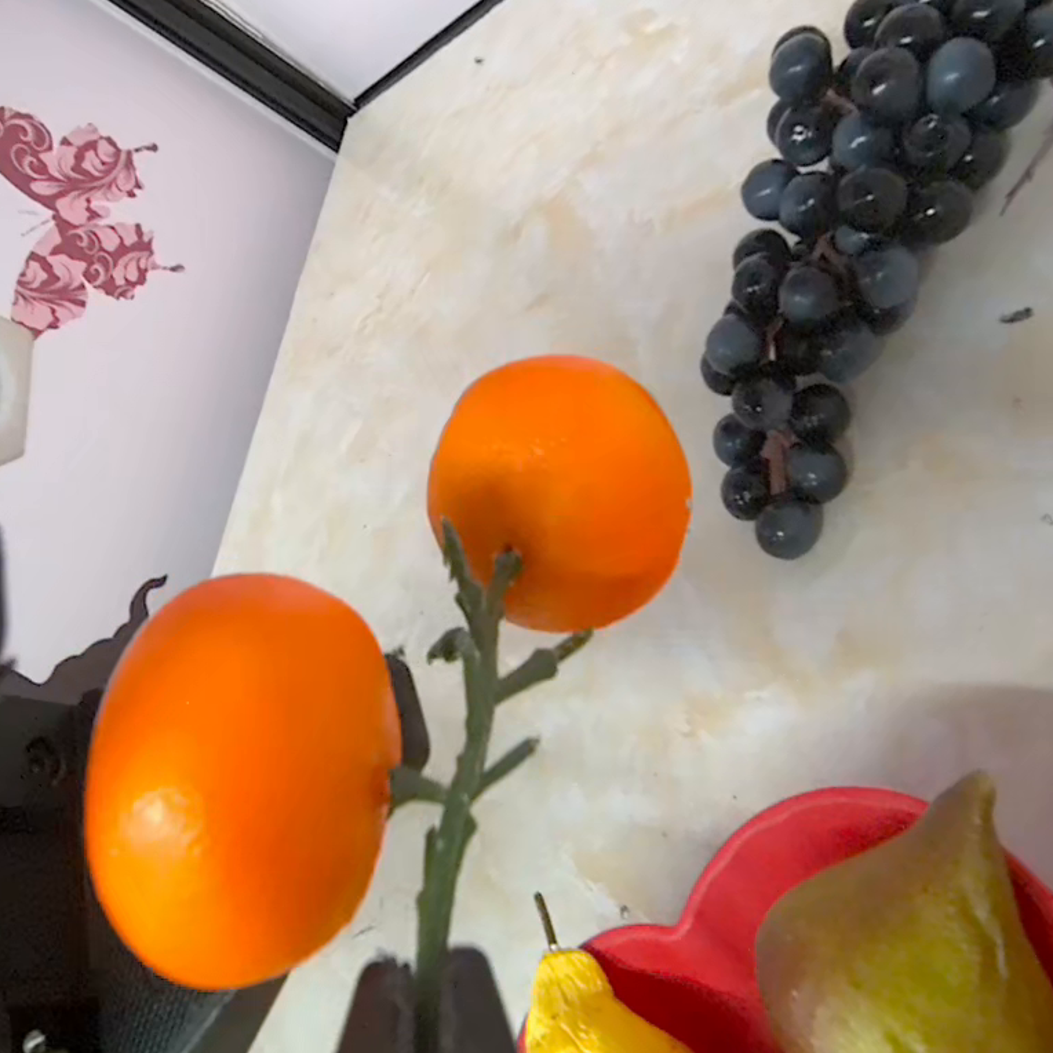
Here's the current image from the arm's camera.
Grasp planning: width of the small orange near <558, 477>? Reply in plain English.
To fit around the small orange near <558, 477>, the fingers should spread 1.5 in.
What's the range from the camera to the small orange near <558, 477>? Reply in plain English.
The estimated depth of the small orange near <558, 477> from the camera is 5.6 in.
